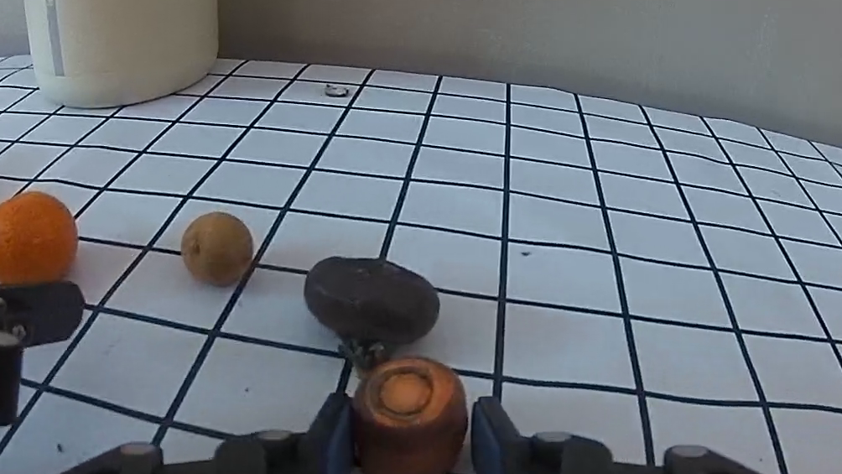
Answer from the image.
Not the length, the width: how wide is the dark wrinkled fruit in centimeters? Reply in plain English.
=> I'd estimate 2.7 centimetres.
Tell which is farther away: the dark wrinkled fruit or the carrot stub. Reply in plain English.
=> The dark wrinkled fruit.
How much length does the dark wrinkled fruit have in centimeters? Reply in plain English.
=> I'd guess 4.3 centimetres.
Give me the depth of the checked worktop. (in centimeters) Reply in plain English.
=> Depth: 29.2 centimetres.
